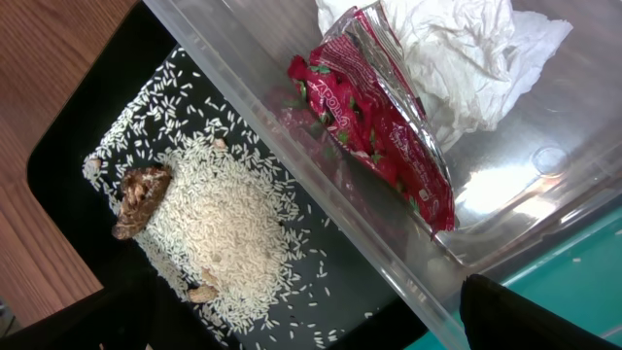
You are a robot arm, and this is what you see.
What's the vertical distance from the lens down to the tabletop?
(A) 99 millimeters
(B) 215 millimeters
(B)
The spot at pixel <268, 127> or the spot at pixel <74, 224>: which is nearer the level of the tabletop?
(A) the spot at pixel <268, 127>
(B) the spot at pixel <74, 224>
(B)
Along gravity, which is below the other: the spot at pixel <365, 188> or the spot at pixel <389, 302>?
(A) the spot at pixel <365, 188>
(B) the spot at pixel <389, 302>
(B)
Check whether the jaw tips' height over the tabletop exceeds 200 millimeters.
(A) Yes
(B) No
(B)
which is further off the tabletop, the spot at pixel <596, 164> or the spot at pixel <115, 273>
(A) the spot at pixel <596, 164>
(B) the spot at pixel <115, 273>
(B)
